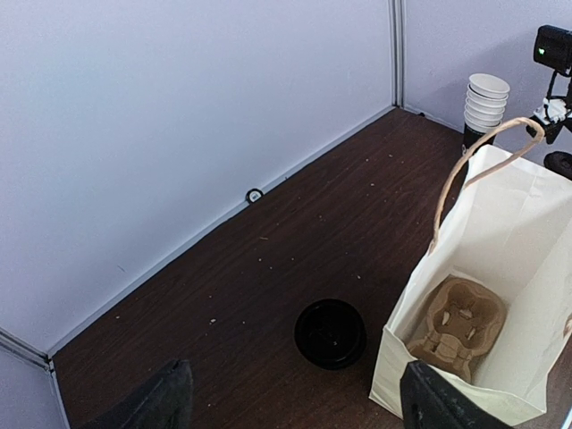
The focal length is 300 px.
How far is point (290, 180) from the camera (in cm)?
67.2
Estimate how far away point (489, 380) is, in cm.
26.6
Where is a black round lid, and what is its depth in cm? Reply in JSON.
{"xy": [331, 330], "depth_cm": 37.8}
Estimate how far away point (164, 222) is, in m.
0.561
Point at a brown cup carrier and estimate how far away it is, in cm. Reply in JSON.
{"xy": [466, 317], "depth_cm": 38.7}
